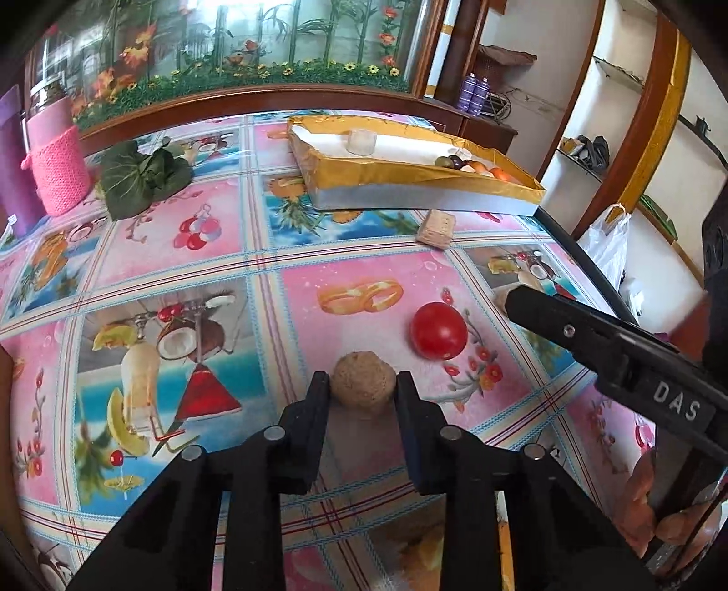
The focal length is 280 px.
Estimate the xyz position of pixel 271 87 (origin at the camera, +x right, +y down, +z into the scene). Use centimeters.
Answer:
(-35.6, -85.8, 80.1)

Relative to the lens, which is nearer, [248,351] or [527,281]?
[248,351]

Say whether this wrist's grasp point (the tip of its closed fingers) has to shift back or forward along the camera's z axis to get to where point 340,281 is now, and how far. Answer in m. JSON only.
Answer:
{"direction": "forward", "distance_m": 0.043}

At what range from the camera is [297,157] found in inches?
9.64

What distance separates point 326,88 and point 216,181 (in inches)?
38.90

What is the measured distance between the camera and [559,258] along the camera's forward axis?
0.258 metres

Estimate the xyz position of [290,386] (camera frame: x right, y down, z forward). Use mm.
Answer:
(-34, 38, 126)

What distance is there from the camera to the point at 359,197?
0.215m

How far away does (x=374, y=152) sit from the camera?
1.073 ft

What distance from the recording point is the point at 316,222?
20.9 centimetres

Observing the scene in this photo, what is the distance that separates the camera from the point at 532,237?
271 mm

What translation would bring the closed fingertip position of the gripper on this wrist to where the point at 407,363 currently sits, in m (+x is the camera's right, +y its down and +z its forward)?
(0.024, -0.004, 0.015)

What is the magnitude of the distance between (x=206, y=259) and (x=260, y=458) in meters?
0.146

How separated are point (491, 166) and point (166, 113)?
1.108 metres

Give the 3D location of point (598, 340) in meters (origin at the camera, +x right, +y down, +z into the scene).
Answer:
(0.089, 0.013, 0.077)

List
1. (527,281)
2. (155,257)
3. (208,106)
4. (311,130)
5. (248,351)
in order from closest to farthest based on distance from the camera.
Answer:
(248,351), (155,257), (527,281), (311,130), (208,106)

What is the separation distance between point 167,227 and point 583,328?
0.896 feet

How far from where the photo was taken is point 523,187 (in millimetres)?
255

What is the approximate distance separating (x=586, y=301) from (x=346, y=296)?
0.802 feet

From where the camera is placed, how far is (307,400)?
9.8 centimetres

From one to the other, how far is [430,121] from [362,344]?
1354mm

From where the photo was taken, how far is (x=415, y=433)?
0.082m

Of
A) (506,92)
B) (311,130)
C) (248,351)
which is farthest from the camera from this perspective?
(506,92)

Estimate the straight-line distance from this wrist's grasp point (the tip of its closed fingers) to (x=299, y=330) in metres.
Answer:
0.043

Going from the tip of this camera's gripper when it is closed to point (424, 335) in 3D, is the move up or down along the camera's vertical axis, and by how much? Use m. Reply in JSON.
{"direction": "up", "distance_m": 0.020}

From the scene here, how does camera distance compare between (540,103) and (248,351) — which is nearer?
(248,351)

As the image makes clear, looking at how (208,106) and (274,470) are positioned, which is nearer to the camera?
(274,470)
